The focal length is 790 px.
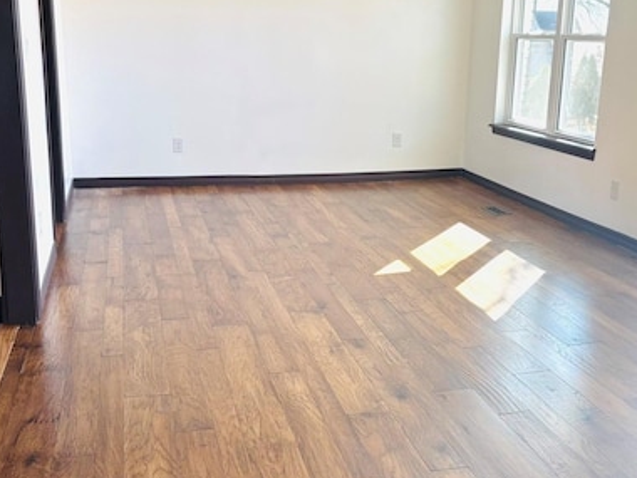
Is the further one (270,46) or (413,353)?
(270,46)

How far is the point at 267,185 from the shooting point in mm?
6730

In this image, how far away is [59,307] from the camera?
3.72 m

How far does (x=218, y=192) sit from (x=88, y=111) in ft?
3.90

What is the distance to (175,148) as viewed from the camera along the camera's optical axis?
6.56 metres

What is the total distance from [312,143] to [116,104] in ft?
5.38

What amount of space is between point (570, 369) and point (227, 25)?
14.4ft

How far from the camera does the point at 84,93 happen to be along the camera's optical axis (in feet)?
20.6

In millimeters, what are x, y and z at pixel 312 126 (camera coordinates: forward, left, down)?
(6816, 46, -968)

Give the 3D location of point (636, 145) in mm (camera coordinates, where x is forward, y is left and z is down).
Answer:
(4764, -1967, -581)

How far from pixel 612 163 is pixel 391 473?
11.1ft

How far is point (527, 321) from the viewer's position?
361 cm

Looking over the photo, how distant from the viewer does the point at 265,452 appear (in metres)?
2.47

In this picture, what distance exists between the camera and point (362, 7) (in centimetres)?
666

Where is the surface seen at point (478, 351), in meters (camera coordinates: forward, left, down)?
(3.26, -0.67, 0.47)

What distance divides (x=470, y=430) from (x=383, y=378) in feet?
1.61

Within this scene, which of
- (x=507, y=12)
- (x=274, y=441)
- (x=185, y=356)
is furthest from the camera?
(x=507, y=12)

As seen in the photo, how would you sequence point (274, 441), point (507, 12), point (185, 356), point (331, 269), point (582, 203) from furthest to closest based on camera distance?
point (507, 12) > point (582, 203) > point (331, 269) > point (185, 356) > point (274, 441)

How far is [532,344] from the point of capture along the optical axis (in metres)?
3.33

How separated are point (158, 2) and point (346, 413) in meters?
4.50

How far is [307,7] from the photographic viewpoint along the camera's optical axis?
6546mm

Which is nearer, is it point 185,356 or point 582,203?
point 185,356

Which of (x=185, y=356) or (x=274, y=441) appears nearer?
(x=274, y=441)
